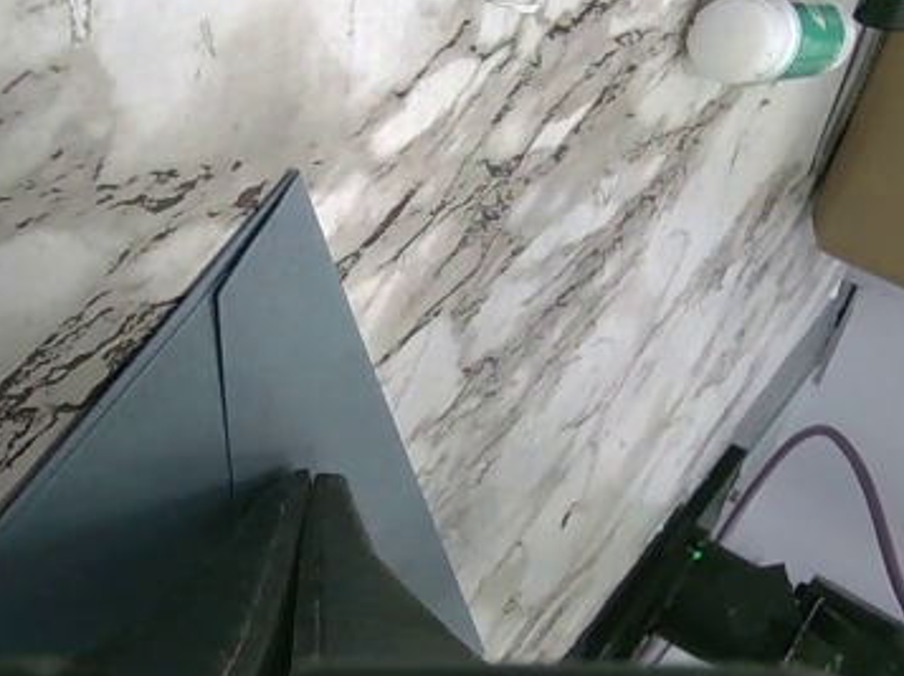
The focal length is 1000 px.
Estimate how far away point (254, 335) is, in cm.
12.5
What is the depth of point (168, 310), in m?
0.11
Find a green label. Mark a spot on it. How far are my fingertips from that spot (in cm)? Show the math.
Where the fingertips would meet: at (302, 495), depth: about 14.9 cm
Green label: at (821, 46), depth: about 22.5 cm
Forward = object depth - fingertip depth = 22.5 - 14.9 = 7.6 cm
Right of the fingertips: about 11.5 cm
Down from the fingertips: about -9.2 cm
Straight-line distance = sqrt(forward^2 + right^2 + down^2) = sqrt(7.6^2 + 11.5^2 + (-9.2)^2) = 16.6 cm
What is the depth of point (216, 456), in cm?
13.1
